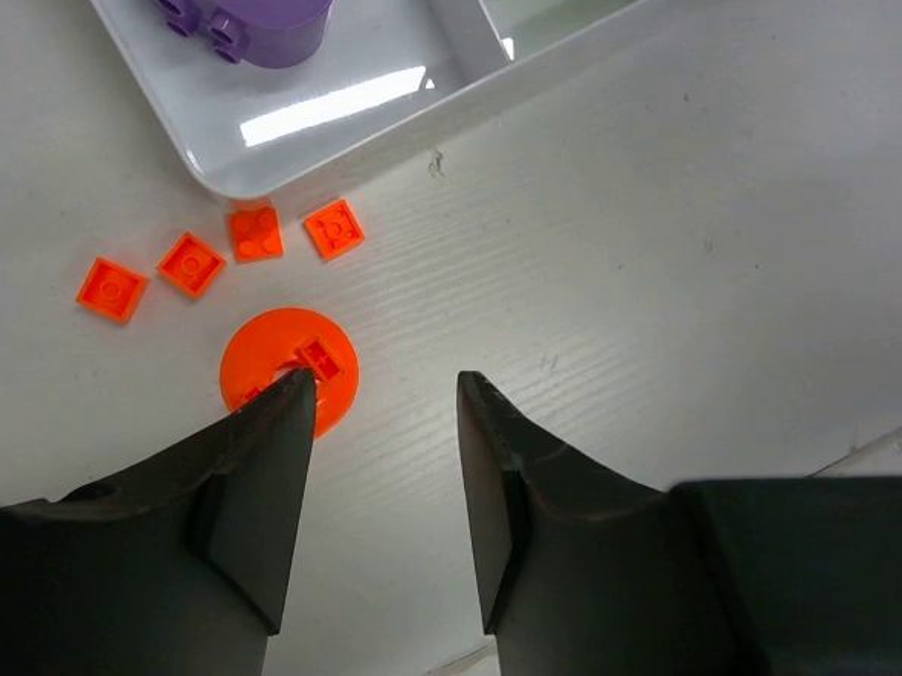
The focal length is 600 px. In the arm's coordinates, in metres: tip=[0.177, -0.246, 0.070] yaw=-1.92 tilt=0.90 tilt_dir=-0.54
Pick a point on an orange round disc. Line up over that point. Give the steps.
Orange round disc: pixel (286, 339)
Where the gripper would land: (359, 362)
Offset right in the picture: about -0.026 m
Offset up in the picture: about 0.009 m
Picture right, in the arm's axes = (cos(yaw), sin(yaw)) = (cos(-1.92), sin(-1.92)) = (-0.342, -0.940)
Picture up, in the arm's axes = (-sin(yaw), cos(yaw)) = (0.940, -0.342)
Move = offset right * picture right + offset up * picture up = -0.026 * (-0.342, -0.940) + 0.009 * (0.940, -0.342) = (0.017, 0.021) m
New position = tip + move = (0.177, -0.246) + (0.017, 0.021) = (0.194, -0.225) m
Length of the move = sqrt(0.017^2 + 0.021^2) = 0.027 m
Lined up before moving (within 0.02 m)? 0.027 >= 0.02, so no
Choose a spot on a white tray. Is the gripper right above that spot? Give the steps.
White tray: pixel (429, 19)
Where the gripper would land: (359, 362)
Offset right in the picture: about 0.026 m
Offset up in the picture: about 0.121 m
Picture right, in the arm's axes = (cos(yaw), sin(yaw)) = (cos(-1.92), sin(-1.92)) = (-0.342, -0.940)
Picture up, in the arm's axes = (-sin(yaw), cos(yaw)) = (0.940, -0.342)
Move = offset right * picture right + offset up * picture up = 0.026 * (-0.342, -0.940) + 0.121 * (0.940, -0.342) = (0.105, -0.066) m
New position = tip + move = (0.177, -0.246) + (0.105, -0.066) = (0.282, -0.312) m
Length of the move = sqrt(0.105^2 + (-0.066)^2) = 0.124 m
Lined up (within 0.02 m)? 0.124 >= 0.02, so no
